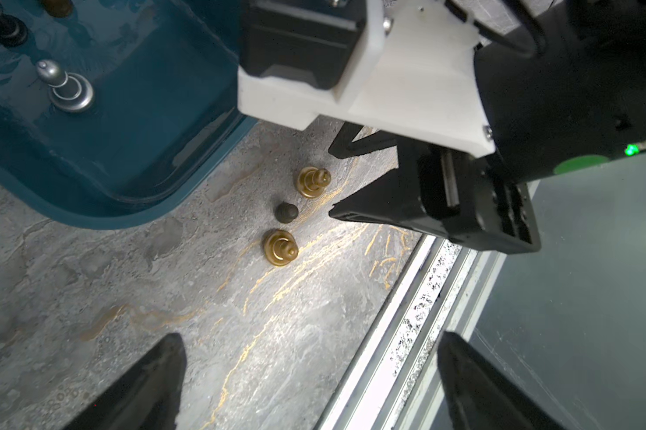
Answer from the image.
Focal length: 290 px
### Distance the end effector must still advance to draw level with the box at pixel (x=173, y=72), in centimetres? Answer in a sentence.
The forward offset of the box at pixel (x=173, y=72) from the gripper's fingertips along the tool axis is 16.7 cm.

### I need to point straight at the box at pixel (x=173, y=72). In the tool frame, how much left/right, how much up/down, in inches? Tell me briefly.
It's 4.1 in to the left and 2.3 in up.

